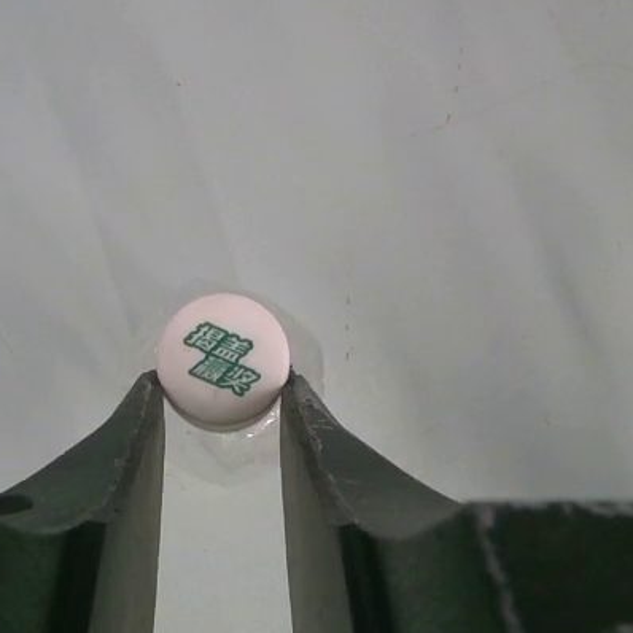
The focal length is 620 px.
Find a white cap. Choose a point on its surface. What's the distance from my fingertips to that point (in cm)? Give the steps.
Where the fingertips would meet: pixel (226, 393), depth: about 14.9 cm
White cap: pixel (223, 347), depth: about 13.4 cm
Ahead = object depth - fingertip depth = 13.4 - 14.9 = -1.5 cm
Right of the fingertips: about -0.1 cm
Down from the fingertips: about -1.2 cm
Straight-line distance = sqrt(ahead^2 + right^2 + down^2) = sqrt((-1.5)^2 + (-0.1)^2 + (-1.2)^2) = 1.9 cm
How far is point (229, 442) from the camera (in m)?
0.337
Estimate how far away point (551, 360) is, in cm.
35.5
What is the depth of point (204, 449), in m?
0.336
